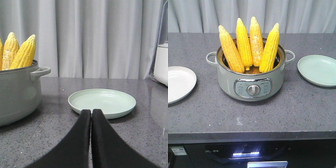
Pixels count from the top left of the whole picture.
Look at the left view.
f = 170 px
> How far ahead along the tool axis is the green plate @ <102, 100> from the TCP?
395 millimetres
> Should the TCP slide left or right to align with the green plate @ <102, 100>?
Right
